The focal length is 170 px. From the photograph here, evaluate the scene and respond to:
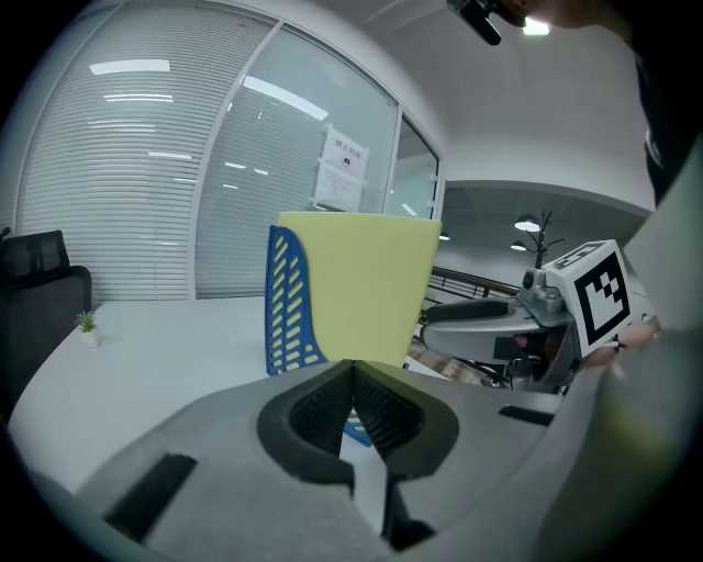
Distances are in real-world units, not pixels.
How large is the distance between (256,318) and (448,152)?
2762 millimetres

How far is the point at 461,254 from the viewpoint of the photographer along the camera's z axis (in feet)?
14.665

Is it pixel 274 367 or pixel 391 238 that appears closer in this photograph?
pixel 391 238

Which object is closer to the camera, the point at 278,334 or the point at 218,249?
the point at 278,334

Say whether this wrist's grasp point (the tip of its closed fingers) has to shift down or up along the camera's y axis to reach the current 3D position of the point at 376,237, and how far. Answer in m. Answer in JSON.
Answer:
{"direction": "up", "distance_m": 0.101}

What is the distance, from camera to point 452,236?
440.2cm

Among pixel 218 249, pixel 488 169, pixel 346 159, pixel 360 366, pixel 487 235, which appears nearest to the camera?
pixel 360 366

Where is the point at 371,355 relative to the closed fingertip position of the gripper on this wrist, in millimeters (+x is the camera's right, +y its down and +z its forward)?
(18, 44, 91)

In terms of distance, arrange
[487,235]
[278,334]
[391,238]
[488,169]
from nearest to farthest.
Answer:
1. [391,238]
2. [278,334]
3. [488,169]
4. [487,235]

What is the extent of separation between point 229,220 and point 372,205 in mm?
892

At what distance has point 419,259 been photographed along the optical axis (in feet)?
0.553

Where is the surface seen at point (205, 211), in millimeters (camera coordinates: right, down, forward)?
(-604, -284, 528)

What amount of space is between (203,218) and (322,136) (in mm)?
740

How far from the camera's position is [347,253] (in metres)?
0.200

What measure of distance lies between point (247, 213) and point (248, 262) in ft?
0.747

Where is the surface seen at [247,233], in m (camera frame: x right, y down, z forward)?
(-0.473, -0.212, 0.669)

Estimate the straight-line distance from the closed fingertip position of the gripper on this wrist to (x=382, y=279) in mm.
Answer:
97

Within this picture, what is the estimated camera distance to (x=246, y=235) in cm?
67.0

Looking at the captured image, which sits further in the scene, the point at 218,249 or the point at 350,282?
the point at 218,249

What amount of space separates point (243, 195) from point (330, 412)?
83.6 centimetres

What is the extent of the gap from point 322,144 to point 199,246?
2.641 feet

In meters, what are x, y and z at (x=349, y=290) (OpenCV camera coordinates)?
(-0.002, 0.013, 0.205)

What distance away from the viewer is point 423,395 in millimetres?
63

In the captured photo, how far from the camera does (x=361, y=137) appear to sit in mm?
898

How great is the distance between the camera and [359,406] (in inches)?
3.75

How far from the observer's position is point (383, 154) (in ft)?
3.456

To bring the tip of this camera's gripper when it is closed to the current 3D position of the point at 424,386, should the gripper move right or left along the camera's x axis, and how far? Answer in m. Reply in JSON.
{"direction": "right", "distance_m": 0.028}
